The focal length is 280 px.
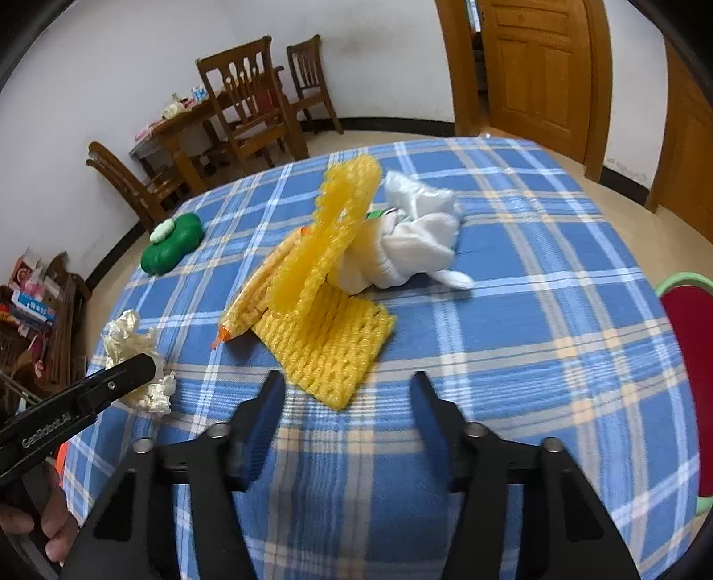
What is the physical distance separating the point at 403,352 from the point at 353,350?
0.093 feet

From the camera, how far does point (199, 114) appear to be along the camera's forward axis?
3.067ft

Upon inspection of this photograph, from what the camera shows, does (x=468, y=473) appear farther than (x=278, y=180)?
No

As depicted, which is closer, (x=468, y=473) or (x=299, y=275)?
(x=468, y=473)

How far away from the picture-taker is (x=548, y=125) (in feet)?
3.737

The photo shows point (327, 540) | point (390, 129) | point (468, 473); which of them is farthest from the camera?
point (390, 129)

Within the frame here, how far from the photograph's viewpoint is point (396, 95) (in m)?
1.490

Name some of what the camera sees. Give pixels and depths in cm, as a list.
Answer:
- orange snack wrapper (254, 304): 15.8 cm
- blue plaid worktop (535, 357): 11.9 cm
- white crumpled bag (415, 241): 13.0 cm

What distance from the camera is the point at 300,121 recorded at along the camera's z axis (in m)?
2.126

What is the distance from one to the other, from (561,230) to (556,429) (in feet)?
0.499

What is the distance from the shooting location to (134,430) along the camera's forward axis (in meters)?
0.150

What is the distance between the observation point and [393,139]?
1.677 m

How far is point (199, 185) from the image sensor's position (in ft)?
3.820

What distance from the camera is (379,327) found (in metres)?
0.139

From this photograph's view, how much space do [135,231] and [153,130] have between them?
1544 mm

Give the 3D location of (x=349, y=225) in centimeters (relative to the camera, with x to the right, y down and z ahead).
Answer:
(-0.1, -2.9, 9.8)

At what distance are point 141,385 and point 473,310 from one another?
206mm

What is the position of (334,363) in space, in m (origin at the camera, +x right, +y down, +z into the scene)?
(-0.008, 0.028, 0.133)
